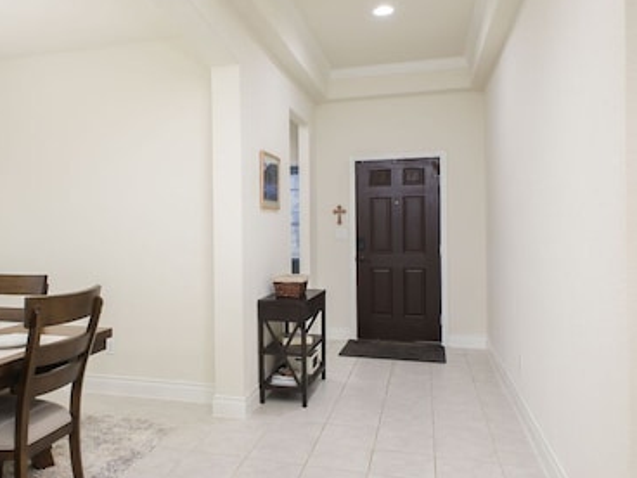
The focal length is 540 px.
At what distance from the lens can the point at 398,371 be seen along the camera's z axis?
4.68 metres

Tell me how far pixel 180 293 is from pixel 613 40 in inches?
116

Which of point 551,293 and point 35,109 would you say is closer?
point 551,293

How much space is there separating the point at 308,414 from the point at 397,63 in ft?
11.3

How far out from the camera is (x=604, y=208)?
1.93 m

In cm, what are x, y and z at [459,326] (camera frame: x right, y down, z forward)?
(135, 86, 566)

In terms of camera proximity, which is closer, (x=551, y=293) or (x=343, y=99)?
(x=551, y=293)

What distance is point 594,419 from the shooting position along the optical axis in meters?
2.11

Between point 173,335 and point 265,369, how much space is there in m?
0.72

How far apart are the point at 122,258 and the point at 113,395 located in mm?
1023

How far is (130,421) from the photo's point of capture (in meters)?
3.33

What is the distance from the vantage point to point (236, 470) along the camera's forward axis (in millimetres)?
2730

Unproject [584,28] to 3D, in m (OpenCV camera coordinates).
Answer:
(0.93, -0.76, 2.10)

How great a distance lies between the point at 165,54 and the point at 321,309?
2.26 m

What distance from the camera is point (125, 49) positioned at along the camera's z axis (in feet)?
12.6

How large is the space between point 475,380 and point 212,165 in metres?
2.63

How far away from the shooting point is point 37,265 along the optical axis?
13.1 ft

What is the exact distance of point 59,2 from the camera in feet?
10.3

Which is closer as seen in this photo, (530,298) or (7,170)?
(530,298)

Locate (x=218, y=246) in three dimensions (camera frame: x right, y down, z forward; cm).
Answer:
(-66, 5, 350)

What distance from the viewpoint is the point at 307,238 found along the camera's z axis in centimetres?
560

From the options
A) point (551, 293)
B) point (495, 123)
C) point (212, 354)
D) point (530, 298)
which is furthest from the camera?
point (495, 123)

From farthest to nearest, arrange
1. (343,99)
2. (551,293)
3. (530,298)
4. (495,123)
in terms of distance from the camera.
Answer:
(343,99), (495,123), (530,298), (551,293)
